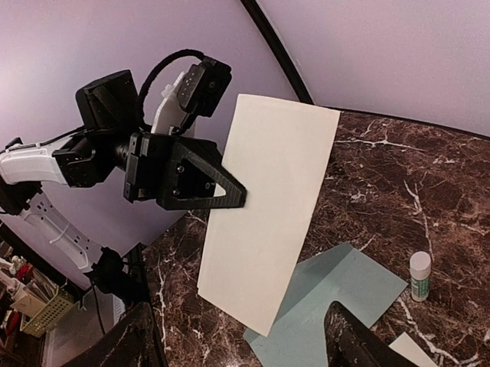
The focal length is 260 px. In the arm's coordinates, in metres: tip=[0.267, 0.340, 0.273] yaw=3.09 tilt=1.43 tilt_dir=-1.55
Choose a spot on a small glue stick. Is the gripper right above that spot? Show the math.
Small glue stick: at (421, 259)
Where the gripper would land: below the picture
Error right in the picture: about 0.118 m
Error up in the picture: about 0.088 m
Picture right, in the arm's axes = (cos(yaw), sin(yaw)) = (cos(3.09), sin(3.09)) = (-0.999, 0.052)
Picture up, in the arm's axes = (-sin(yaw), cos(yaw)) = (-0.052, -0.999)
Move = error right * picture right + error up * picture up = 0.118 * (-0.999, 0.052) + 0.088 * (-0.052, -0.999) = (-0.122, -0.082) m
New position = tip + move = (0.267, 0.340) + (-0.122, -0.082) = (0.145, 0.258) m
Length of the move = sqrt((-0.122)^2 + (-0.082)^2) = 0.147 m
Lined up (within 0.02 m)? 0.147 >= 0.02, so no
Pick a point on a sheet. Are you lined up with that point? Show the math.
Sheet: at (279, 143)
Where the gripper would land: below the picture
Error right in the picture: about 0.033 m
Error up in the picture: about 0.116 m
Picture right, in the arm's axes = (cos(yaw), sin(yaw)) = (cos(3.09), sin(3.09)) = (-0.999, 0.052)
Picture up, in the arm's axes = (-sin(yaw), cos(yaw)) = (-0.052, -0.999)
Move = error right * picture right + error up * picture up = 0.033 * (-0.999, 0.052) + 0.116 * (-0.052, -0.999) = (-0.039, -0.114) m
New position = tip + move = (0.267, 0.340) + (-0.039, -0.114) = (0.228, 0.226) m
Length of the move = sqrt((-0.039)^2 + (-0.114)^2) = 0.120 m
Lined up (within 0.02 m)? 0.120 >= 0.02, so no
